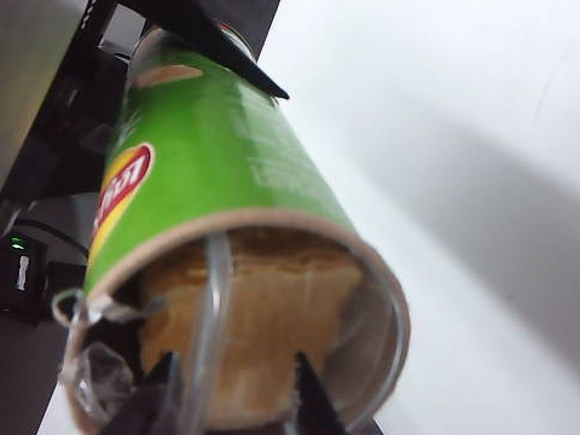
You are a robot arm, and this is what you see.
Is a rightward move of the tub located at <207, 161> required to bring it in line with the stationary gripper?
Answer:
yes
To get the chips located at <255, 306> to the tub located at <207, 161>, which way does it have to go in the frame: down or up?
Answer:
up
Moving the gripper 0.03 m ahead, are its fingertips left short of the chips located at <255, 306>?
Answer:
no
